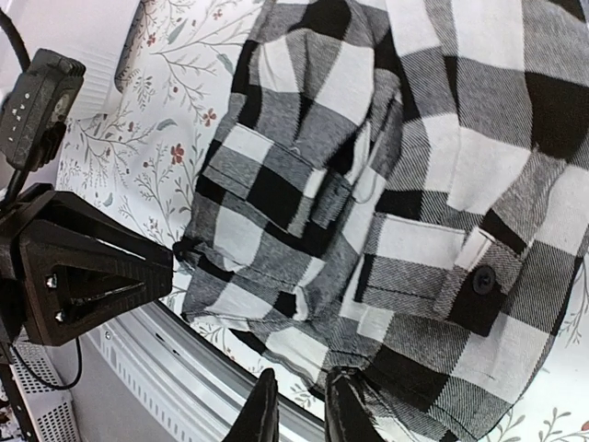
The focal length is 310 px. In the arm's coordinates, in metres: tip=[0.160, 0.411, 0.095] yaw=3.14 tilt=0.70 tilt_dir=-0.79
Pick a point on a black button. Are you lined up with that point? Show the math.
Black button: pixel (483, 280)
Spot straight below the gripper: (358, 333)
Gap right in the picture: about 0.057 m
Gap up in the picture: about 0.025 m
Picture right, in the arm's axes = (cos(yaw), sin(yaw)) = (cos(3.14), sin(3.14)) = (-1.000, 0.002)
Picture up, in the arm's axes = (-sin(yaw), cos(yaw)) = (-0.002, -1.000)
Move = gap right * picture right + gap up * picture up = 0.057 * (-1.000, 0.002) + 0.025 * (-0.002, -1.000) = (-0.057, -0.025) m
New position = tip + move = (0.160, 0.411) + (-0.057, -0.025) = (0.103, 0.386) m
Length of the move = sqrt((-0.057)^2 + (-0.025)^2) = 0.062 m
Lined up (within 0.02 m)? 0.062 >= 0.02, so no
